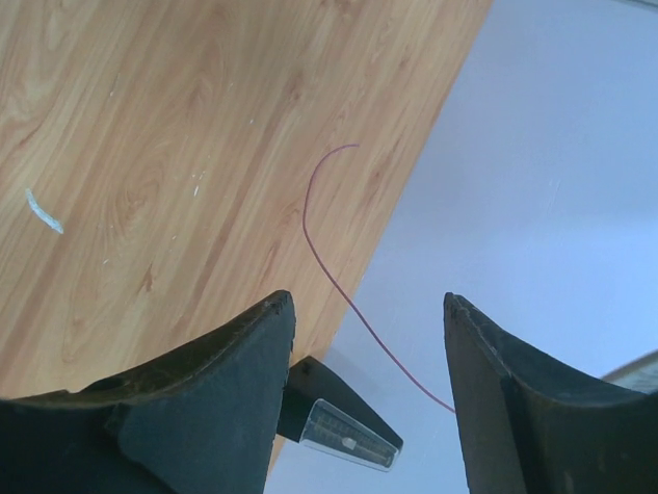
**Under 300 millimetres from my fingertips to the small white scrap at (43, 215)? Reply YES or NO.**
YES

